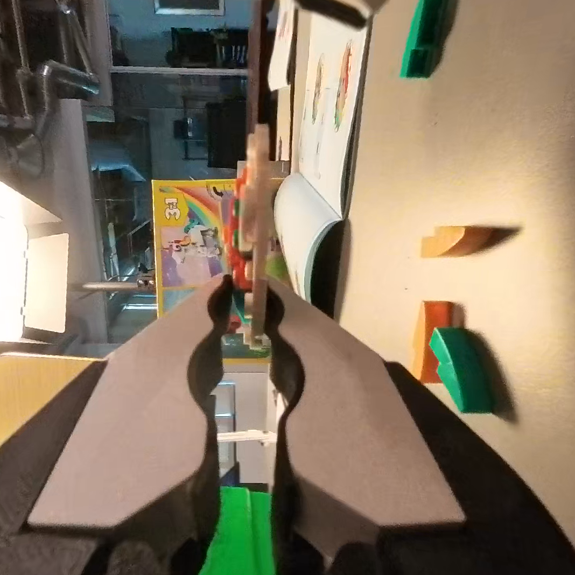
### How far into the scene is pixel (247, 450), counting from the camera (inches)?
158 in

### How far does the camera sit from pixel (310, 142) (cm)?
35 cm

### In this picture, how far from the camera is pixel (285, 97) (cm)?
54 cm

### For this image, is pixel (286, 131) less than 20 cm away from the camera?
no

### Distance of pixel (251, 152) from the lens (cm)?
11 cm

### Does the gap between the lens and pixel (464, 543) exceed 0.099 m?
no

